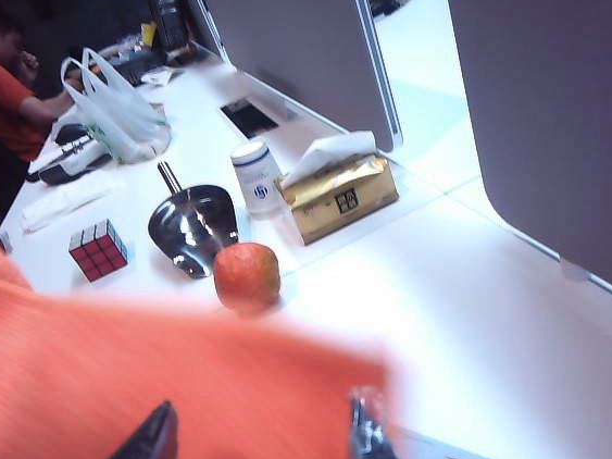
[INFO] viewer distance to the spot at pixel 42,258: 0.858m
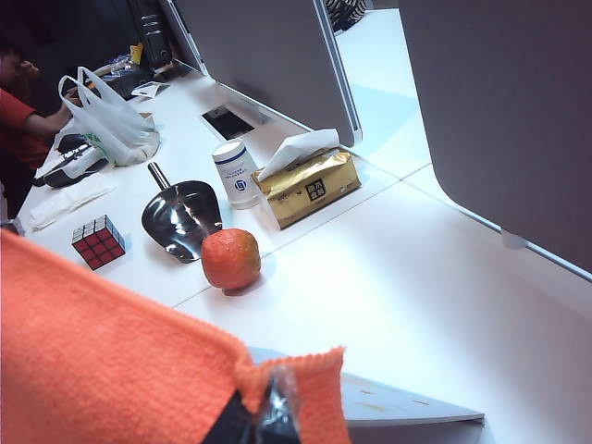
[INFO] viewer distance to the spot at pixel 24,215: 1.092m
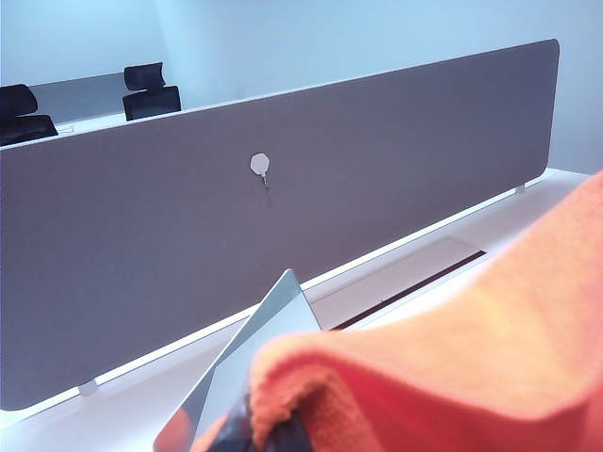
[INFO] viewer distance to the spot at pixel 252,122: 0.606m
